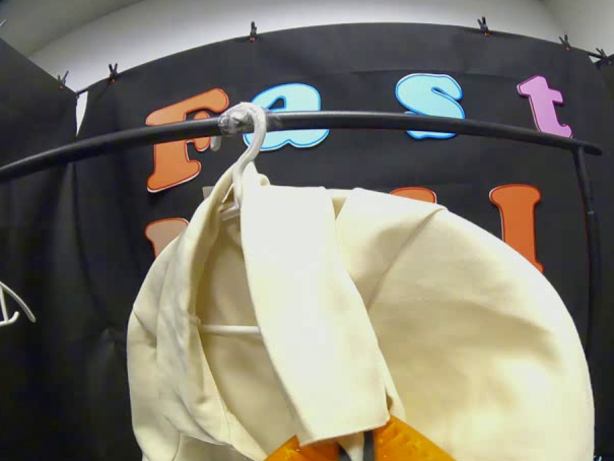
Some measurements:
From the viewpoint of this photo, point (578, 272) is 67.6 centimeters away.
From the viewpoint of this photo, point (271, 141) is 84.6 centimeters away.
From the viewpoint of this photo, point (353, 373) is 11.7 centimeters away.
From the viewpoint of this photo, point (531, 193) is 71.4 centimeters away.
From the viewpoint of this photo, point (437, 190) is 75.9 centimeters away.
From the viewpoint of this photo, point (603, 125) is 66.8 centimeters away.
